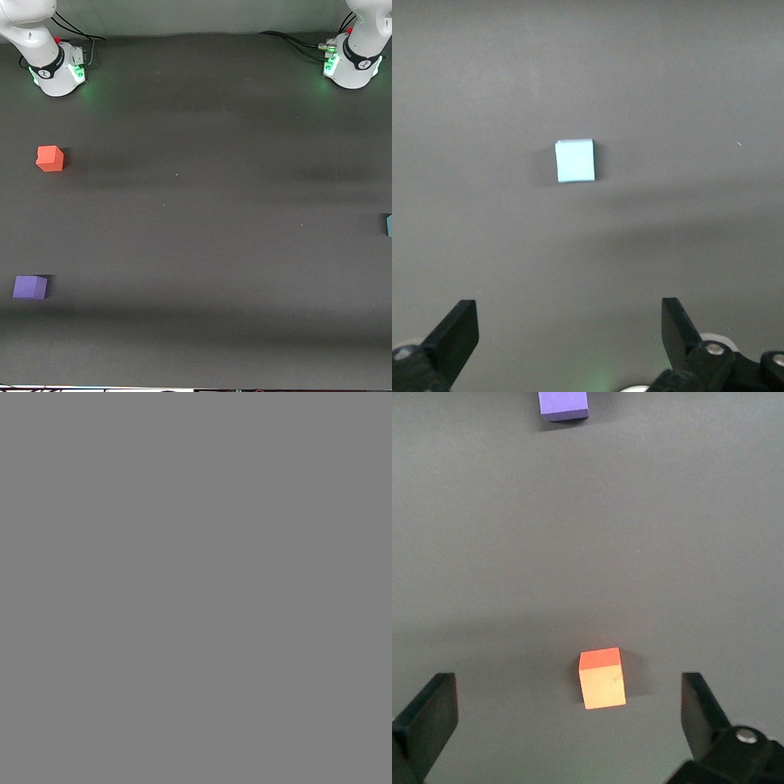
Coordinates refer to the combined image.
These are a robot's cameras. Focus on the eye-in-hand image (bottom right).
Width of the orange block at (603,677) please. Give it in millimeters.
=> 65 millimeters
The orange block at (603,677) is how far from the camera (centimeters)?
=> I'd say 55.7 centimeters.
